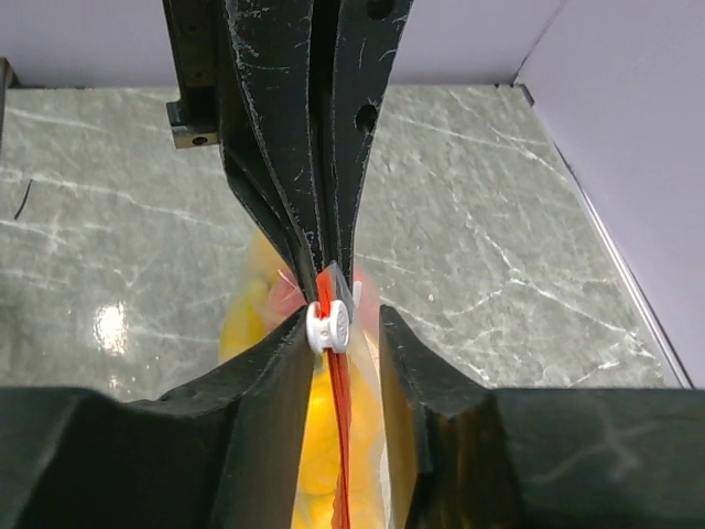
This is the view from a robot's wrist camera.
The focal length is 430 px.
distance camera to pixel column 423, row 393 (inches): 2.9
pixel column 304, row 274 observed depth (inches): 6.3
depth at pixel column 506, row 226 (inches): 22.4
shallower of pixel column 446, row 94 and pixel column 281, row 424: pixel column 281, row 424
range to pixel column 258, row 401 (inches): 2.8
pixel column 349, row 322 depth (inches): 6.3
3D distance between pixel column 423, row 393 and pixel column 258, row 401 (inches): 1.1
